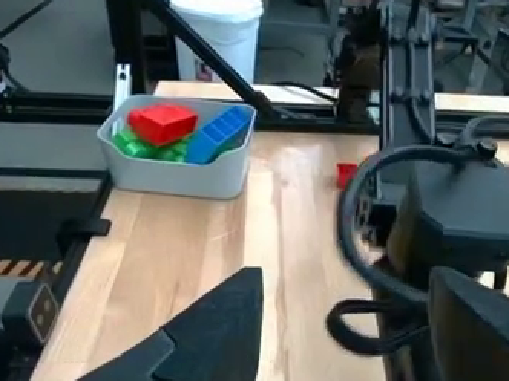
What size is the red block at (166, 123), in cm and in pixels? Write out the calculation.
True size ≈ 8.6 cm
Endpoints: (129, 123), (195, 123)
Apparent size = 195 - 129 = 66 px
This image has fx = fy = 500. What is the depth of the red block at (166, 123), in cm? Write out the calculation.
Depth = focal length · true size / apparent size = 500 · 8.6 / 66 = 65.2 cm
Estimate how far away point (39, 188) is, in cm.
204.5
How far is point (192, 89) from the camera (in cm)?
91.6
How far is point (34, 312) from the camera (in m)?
0.449
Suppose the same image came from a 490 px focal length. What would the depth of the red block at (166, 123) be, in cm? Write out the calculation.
Depth = focal length · true size / apparent size = 490 · 8.6 / 66 = 63.8 cm
